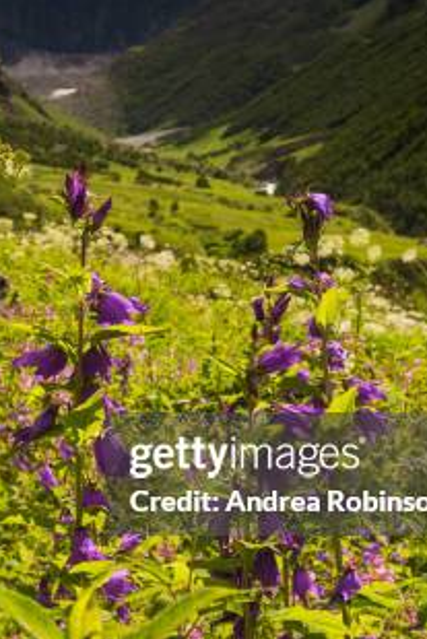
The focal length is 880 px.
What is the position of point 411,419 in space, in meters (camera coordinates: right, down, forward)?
(2.45, 1.23, 11.00)

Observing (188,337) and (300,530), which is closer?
(300,530)

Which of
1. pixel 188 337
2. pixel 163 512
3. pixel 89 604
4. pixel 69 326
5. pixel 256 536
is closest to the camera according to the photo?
pixel 89 604

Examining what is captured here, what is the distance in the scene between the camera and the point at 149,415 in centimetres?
1051

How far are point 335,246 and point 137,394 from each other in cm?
520

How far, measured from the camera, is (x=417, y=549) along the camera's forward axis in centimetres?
838

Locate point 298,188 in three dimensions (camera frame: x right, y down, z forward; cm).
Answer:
(44, -68, 455)

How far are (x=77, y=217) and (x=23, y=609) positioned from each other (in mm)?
2721

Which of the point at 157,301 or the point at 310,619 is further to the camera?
the point at 157,301

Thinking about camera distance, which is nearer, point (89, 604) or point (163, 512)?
point (89, 604)

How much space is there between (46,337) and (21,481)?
5.61m

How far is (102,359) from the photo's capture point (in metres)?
4.10

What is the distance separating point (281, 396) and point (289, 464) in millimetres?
502

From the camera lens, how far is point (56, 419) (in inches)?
164

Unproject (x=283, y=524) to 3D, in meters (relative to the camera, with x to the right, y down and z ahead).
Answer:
(0.32, 0.92, 4.03)

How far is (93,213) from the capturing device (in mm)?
4354

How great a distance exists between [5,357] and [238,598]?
9.26 metres

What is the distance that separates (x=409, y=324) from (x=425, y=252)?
364cm

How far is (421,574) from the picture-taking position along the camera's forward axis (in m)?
8.29

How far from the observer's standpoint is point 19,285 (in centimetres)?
1645

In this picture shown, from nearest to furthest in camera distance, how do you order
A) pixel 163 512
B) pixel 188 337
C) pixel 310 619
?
pixel 310 619
pixel 163 512
pixel 188 337

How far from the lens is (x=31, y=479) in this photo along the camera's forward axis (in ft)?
29.5

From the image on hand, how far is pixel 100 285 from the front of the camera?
4.43 m
